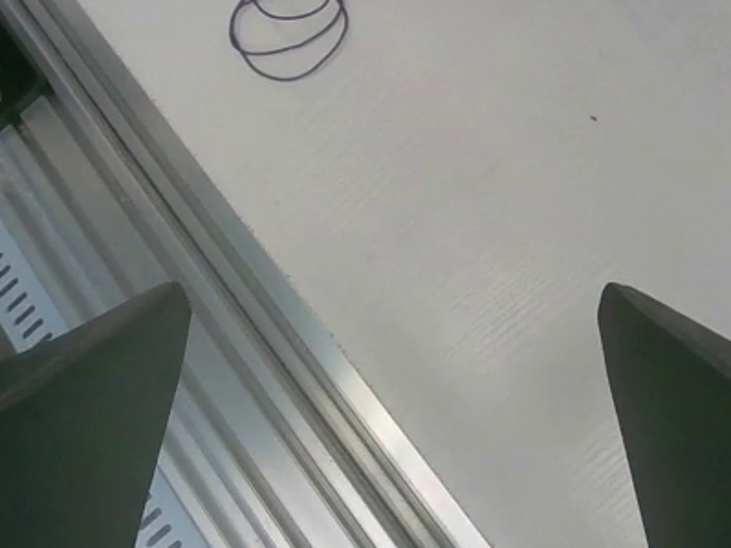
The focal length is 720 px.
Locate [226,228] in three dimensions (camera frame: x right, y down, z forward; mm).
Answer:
(-86, -29, 445)

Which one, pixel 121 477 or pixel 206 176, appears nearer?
pixel 121 477

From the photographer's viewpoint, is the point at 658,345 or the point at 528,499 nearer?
the point at 658,345

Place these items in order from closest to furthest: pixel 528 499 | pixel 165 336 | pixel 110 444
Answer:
pixel 110 444 < pixel 165 336 < pixel 528 499

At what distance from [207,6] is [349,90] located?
119 mm

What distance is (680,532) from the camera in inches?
4.33

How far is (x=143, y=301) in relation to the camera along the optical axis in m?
0.14

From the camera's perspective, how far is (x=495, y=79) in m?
0.41

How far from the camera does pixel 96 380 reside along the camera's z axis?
110 millimetres

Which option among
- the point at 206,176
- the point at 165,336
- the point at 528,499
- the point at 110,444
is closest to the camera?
the point at 110,444

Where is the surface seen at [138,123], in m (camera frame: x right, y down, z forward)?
(-0.149, -0.099, 0.470)

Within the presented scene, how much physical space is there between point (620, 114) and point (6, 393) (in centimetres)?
37.0

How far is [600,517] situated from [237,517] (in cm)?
19.9

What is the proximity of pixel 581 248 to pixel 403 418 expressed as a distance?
136mm

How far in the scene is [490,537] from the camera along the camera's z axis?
1.260 ft

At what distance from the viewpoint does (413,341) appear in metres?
0.41

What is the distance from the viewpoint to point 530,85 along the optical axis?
1.337 ft

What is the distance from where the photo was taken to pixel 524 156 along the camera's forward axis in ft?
1.32

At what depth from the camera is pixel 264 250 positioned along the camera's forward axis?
43.6 centimetres

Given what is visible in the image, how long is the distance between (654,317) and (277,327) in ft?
1.07

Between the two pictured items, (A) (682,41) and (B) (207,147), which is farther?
(B) (207,147)

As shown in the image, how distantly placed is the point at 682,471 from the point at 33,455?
9.2 centimetres

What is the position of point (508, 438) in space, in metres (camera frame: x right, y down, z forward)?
(0.077, 0.088, 0.387)
